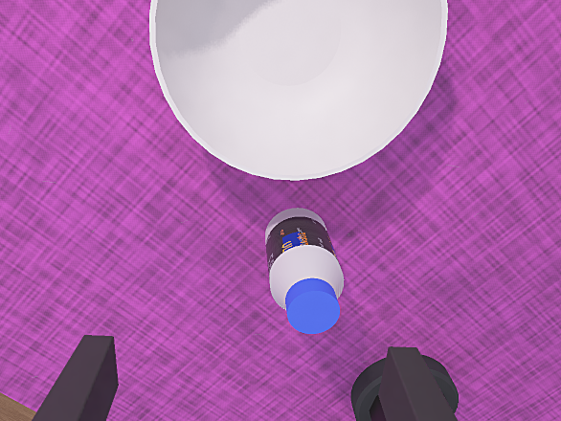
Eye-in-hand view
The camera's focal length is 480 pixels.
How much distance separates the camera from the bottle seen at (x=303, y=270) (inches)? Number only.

11.0

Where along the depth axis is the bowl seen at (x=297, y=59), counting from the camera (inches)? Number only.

11.8

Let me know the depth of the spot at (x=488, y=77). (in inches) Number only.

12.5

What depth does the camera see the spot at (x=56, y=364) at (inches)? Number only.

15.3

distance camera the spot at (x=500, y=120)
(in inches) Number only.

13.0

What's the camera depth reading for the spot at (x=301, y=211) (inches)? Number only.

13.4

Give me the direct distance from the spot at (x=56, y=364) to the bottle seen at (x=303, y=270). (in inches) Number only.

9.7

